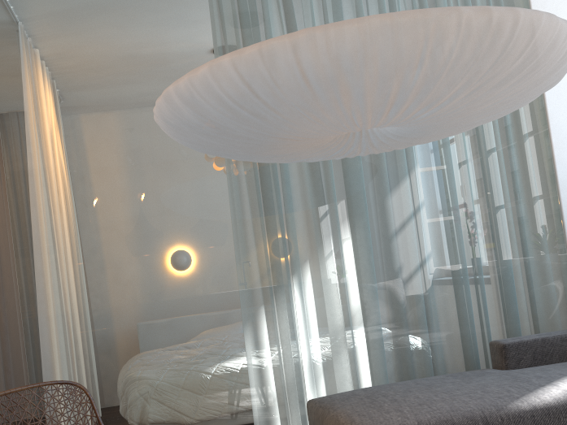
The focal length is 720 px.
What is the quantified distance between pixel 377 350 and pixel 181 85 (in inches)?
80.6

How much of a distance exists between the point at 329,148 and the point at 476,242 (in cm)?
149

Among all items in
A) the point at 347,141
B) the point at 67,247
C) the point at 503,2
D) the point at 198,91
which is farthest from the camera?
the point at 503,2

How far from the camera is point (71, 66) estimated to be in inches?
142

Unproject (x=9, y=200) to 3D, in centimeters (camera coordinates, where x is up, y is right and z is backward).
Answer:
(6, -135, -349)

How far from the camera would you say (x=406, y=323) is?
3749 mm

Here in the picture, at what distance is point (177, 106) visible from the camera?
227 centimetres

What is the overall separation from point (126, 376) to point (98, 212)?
2.72 ft

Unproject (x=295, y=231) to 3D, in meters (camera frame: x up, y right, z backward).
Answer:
(-0.10, 0.06, -3.71)

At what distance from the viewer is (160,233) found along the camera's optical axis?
11.8 feet

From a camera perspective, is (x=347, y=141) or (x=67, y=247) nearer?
(x=347, y=141)

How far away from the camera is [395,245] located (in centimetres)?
378

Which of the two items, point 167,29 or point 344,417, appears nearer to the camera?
point 344,417

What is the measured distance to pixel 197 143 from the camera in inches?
99.4

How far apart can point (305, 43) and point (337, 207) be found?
1898 millimetres

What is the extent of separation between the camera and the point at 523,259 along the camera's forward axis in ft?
12.7

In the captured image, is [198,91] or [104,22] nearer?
[198,91]

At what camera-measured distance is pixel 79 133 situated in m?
3.58

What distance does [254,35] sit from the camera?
3783 mm

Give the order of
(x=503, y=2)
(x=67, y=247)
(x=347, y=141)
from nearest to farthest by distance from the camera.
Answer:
(x=347, y=141)
(x=67, y=247)
(x=503, y=2)

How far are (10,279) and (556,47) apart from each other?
5.34 m

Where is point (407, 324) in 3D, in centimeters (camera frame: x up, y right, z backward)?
(-58, 64, -375)

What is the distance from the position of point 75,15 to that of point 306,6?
3.91 feet
